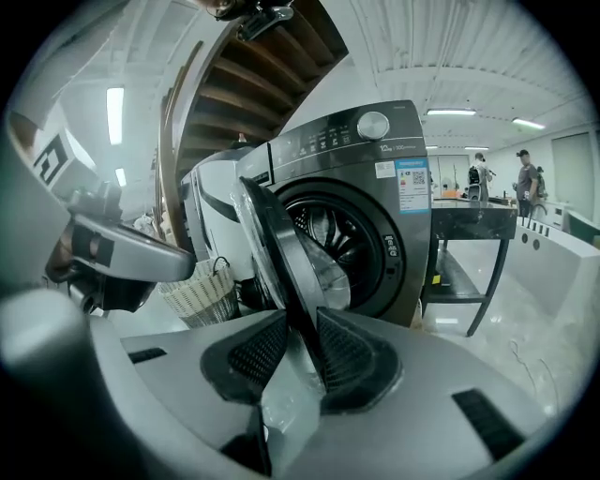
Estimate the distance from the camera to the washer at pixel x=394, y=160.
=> The camera sees the washer at pixel x=394, y=160 at a depth of 0.236 metres.
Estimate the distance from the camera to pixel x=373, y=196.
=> The camera sees pixel x=373, y=196 at a depth of 0.275 metres.
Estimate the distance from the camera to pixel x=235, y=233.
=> The camera sees pixel x=235, y=233 at a depth of 0.772 metres.
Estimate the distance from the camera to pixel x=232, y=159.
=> The camera sees pixel x=232, y=159 at a depth of 0.711 metres.
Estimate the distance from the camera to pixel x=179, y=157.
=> The camera sees pixel x=179, y=157 at a depth of 1.081 metres.
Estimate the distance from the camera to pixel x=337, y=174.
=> The camera sees pixel x=337, y=174 at a depth of 0.301 metres.
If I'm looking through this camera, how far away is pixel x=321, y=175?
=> Pixel x=321, y=175 appears at a camera distance of 0.319 metres.
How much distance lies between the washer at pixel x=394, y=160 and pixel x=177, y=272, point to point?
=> The Euclidean distance from the washer at pixel x=394, y=160 to pixel x=177, y=272 measures 0.368 metres.
